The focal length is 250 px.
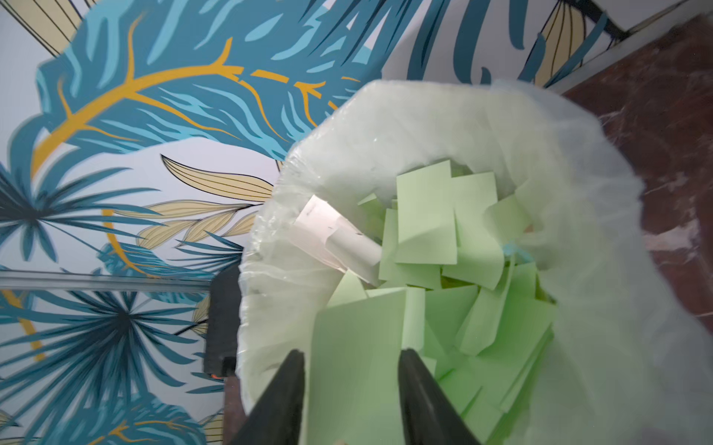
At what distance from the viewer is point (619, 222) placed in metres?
0.066

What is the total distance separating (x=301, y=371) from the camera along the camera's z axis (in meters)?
0.086

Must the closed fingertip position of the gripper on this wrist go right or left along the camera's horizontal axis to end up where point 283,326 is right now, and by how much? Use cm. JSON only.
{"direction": "left", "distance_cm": 5.5}

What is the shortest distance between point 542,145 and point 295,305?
196 mm

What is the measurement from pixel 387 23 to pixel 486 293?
0.859ft

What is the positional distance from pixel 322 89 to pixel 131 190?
371 millimetres

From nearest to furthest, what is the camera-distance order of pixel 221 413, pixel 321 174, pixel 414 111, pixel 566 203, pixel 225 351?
pixel 566 203 < pixel 414 111 < pixel 321 174 < pixel 225 351 < pixel 221 413

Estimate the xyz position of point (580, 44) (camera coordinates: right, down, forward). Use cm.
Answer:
(28.8, -20.3, 31.2)

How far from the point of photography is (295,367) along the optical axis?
84 mm

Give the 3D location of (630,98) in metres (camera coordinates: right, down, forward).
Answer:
(0.319, -0.128, 0.284)

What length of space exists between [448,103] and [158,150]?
1.334 feet

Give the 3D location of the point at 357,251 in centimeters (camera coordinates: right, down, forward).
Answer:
(0.6, 2.6, 21.3)

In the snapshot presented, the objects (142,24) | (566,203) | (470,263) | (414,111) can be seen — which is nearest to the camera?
(566,203)

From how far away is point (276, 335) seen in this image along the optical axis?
0.198 m

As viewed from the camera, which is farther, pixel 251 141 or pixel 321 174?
pixel 251 141

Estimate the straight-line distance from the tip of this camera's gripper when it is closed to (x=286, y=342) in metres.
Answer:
0.126

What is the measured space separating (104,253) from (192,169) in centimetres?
40.8

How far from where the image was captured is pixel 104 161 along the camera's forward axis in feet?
1.193

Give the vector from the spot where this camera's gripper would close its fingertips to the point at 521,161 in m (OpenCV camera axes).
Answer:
(0.069, -0.072, 0.007)

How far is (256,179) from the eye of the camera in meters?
0.447

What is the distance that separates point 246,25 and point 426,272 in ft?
0.909

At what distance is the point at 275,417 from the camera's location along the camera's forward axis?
0.065 meters

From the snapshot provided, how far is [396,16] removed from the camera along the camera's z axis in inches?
10.16

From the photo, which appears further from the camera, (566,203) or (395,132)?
(395,132)

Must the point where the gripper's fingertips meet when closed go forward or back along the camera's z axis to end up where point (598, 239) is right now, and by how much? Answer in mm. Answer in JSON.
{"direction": "back", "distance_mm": 25}

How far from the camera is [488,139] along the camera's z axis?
0.422ft
